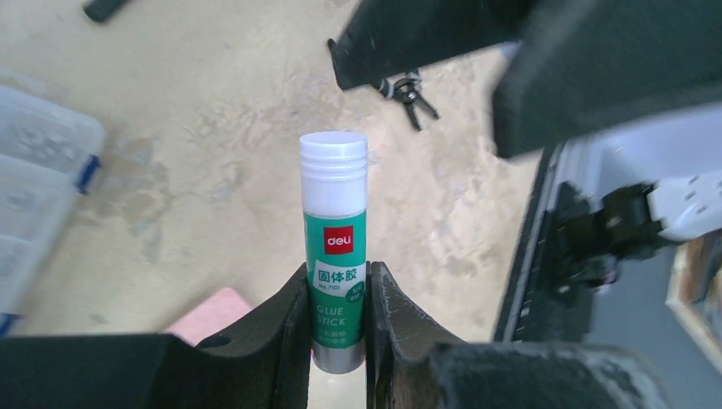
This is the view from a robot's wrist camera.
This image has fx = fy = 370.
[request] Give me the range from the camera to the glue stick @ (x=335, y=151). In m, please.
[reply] 0.098
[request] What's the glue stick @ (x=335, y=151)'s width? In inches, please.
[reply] 0.7
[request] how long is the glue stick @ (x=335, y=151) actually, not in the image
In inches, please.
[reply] 3.2
